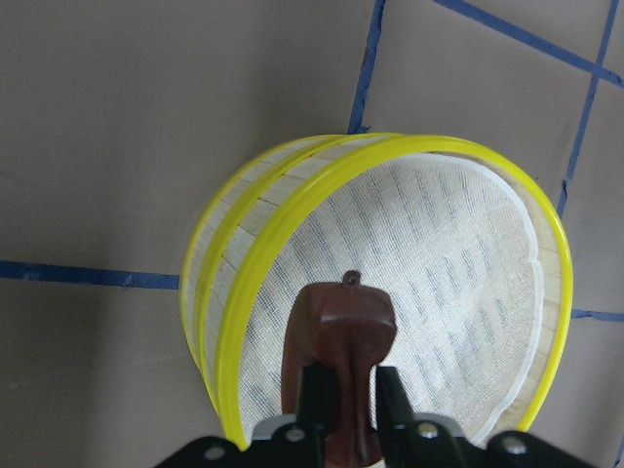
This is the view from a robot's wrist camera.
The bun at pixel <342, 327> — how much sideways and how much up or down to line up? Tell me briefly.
That's 0.003 metres left and 0.029 metres up.
